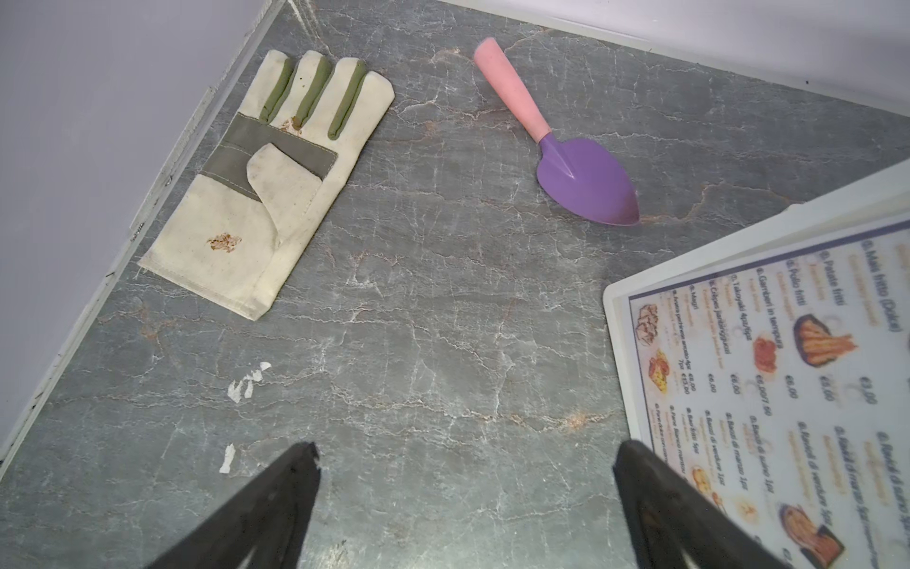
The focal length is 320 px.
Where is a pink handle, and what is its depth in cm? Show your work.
Pixel: (491, 60)
Edges: (480, 44), (543, 136)
Apparent size = √((543 - 480)² + (136 - 44)²) = 112 px
Actual size ≈ 10.1 cm
Distance from the camera = focal length · actual size / apparent size = 320 · 10.1 / 112 = 28.9 cm
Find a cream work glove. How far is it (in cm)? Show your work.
Pixel: (229, 245)
Edges: (198, 294), (341, 59)
Apparent size = √((341 - 198)² + (294 - 59)²) = 275 px
Actual size ≈ 25.4 cm
Distance from the camera = focal length · actual size / apparent size = 320 · 25.4 / 275 = 29.6 cm
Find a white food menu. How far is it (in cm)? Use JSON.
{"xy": [769, 352], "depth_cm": 14.9}
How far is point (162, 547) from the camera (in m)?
0.24
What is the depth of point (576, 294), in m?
0.28
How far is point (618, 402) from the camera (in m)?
0.26
